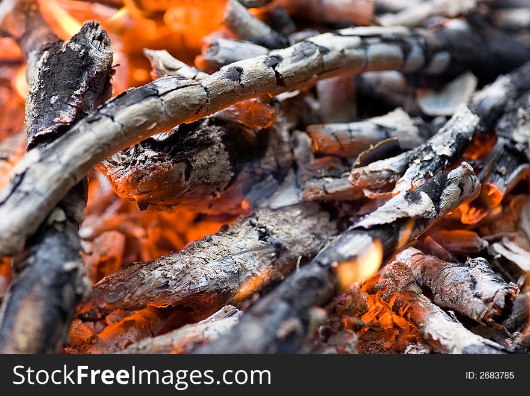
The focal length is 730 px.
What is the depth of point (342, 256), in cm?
53.6
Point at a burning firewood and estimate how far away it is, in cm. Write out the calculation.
Position in the image: (344, 264)
Edges: (202, 351), (472, 170)
Apparent size = √((472 - 202)² + (351 - 170)²) = 325 px
Physical size ≈ 24.0 cm
Distance from the camera = focal length × physical size / apparent size = 730 × 24.0 / 325 = 53.9 cm
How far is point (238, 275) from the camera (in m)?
0.63
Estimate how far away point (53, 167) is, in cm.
51.5
